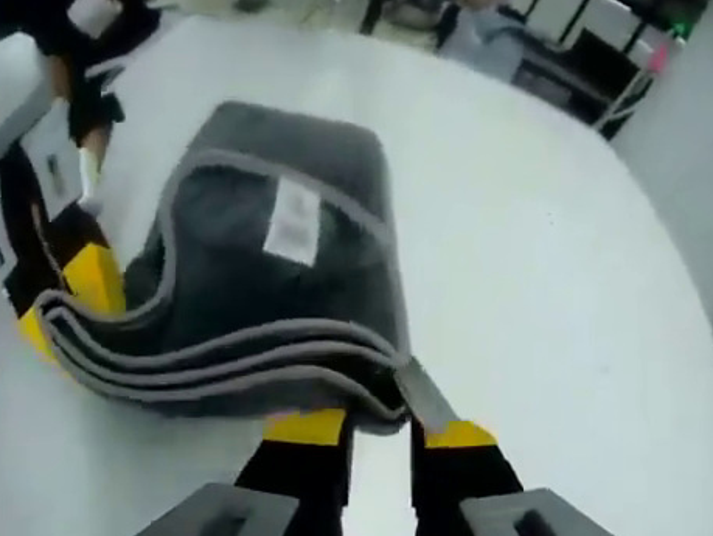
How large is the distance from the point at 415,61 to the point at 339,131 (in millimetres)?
387

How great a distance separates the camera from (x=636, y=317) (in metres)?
0.329

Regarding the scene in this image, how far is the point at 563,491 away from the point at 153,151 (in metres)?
0.486

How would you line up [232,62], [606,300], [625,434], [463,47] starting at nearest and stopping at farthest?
[625,434] → [606,300] → [232,62] → [463,47]

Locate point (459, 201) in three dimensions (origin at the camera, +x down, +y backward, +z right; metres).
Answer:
(-0.072, -0.336, 0.110)

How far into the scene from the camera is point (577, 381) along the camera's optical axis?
249mm

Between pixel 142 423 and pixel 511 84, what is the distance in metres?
2.424

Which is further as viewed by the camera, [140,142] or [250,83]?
[250,83]

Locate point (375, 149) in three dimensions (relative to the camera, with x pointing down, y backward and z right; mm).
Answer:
(-125, -333, 19)

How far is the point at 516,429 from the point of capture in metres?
0.212

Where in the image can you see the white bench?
(536, 278)

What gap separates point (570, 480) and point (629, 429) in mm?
119

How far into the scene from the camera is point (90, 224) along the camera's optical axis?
0.384ft

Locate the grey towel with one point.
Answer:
[260,281]

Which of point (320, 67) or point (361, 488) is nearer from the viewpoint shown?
point (361, 488)

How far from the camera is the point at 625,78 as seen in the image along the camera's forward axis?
1939 mm

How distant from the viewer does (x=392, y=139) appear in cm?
36.8

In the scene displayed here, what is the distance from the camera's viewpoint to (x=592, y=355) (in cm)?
27.2

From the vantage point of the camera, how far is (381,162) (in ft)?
1.067
